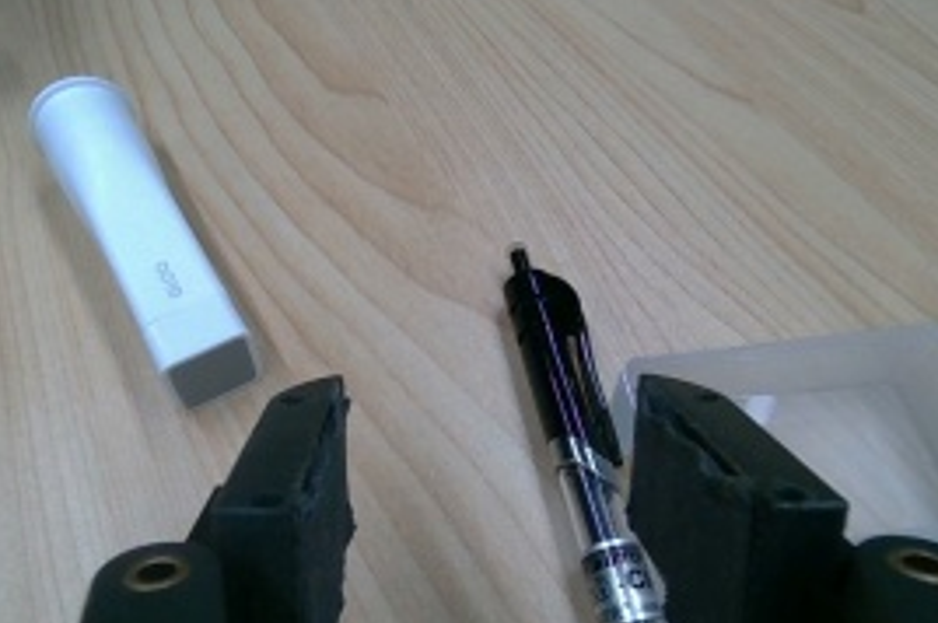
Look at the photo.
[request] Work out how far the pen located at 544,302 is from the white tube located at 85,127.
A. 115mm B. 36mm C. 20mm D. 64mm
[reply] A.
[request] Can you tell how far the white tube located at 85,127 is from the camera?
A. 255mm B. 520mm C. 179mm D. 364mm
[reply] C.
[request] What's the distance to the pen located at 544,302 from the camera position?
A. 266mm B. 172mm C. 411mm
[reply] B.
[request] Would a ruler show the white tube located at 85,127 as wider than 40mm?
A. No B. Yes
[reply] A.
